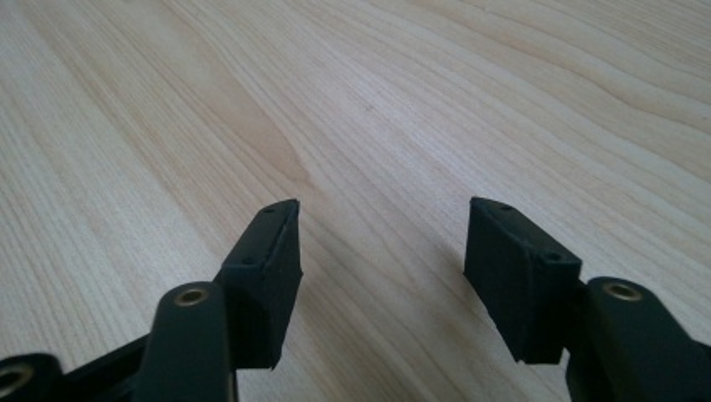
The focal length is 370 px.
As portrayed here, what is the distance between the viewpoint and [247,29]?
16.4 centimetres

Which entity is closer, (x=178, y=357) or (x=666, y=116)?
(x=178, y=357)

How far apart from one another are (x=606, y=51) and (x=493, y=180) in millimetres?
79

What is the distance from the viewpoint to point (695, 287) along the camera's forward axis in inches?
4.17

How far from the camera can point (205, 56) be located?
0.517 feet

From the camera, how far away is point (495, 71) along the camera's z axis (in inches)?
5.70

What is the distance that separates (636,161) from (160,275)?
0.164 m

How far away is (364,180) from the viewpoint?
0.127 m

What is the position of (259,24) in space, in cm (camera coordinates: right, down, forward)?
(-4.3, -8.0, 16.5)

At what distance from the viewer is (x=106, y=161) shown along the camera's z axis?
0.137 metres

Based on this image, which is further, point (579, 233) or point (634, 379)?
point (579, 233)

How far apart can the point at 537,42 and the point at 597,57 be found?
0.024m

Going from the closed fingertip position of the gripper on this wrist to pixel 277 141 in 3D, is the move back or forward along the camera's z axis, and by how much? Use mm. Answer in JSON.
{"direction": "forward", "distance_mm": 24}

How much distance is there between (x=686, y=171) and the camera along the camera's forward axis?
4.79 inches

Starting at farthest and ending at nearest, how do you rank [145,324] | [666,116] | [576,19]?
1. [576,19]
2. [666,116]
3. [145,324]

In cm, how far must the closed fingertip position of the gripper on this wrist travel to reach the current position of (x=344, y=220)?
1.5

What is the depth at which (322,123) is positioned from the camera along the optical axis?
13.9 centimetres

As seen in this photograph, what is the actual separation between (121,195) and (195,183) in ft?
0.089

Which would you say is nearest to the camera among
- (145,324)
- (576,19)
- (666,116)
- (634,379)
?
(634,379)

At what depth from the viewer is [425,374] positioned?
0.100 metres

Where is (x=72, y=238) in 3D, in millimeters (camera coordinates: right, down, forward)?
(-97, 13, 124)

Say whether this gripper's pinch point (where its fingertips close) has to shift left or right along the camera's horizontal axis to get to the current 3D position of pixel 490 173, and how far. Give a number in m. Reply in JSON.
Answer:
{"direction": "right", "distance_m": 0.038}

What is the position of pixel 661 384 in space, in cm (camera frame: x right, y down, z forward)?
(3.9, 2.4, 4.6)

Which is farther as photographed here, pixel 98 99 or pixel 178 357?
pixel 98 99

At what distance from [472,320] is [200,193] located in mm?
99

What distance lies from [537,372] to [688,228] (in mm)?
68

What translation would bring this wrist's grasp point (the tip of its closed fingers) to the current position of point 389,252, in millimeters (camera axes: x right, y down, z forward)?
(2, 10, 3)
